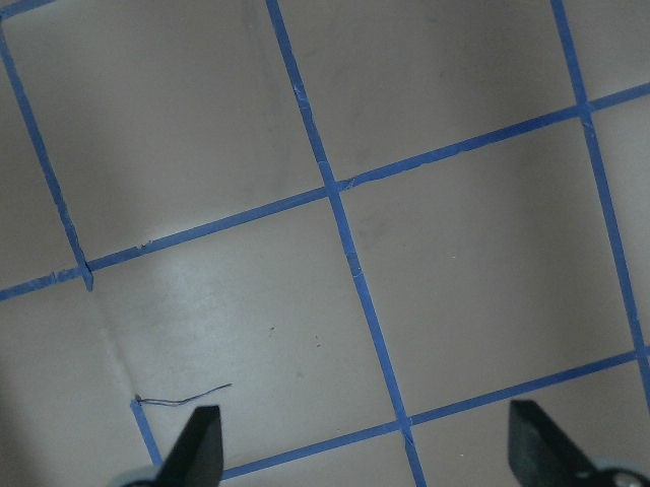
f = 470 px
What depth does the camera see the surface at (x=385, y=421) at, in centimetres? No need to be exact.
It's 46 cm away.

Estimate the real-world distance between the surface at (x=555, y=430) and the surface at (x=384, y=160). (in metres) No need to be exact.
Looks like 0.33 m.

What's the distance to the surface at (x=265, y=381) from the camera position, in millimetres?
Approximately 460 mm.

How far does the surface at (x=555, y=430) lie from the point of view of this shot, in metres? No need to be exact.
It's roughly 0.12 m from the lens.

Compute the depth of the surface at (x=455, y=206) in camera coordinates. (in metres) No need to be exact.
The camera is 0.44 m from the surface at (x=455, y=206).

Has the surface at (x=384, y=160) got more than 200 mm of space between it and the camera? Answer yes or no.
Yes.

